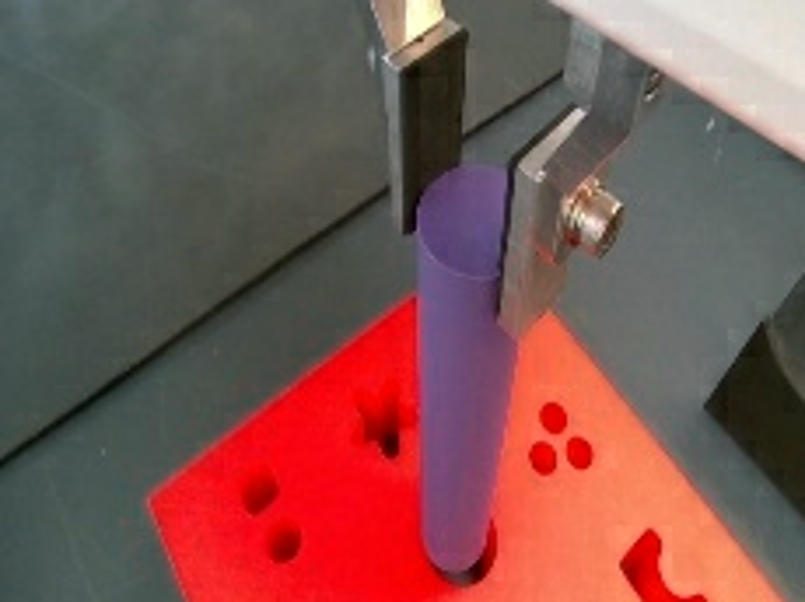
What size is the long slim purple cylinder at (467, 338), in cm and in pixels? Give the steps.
Actual size ~ 14.3 cm
Opposite edges: (464, 169), (472, 565)
Apparent size = sqrt((472 - 464)**2 + (565 - 169)**2) = 396 px
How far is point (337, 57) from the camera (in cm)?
39.8
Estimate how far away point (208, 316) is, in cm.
38.0
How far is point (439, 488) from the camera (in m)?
0.205
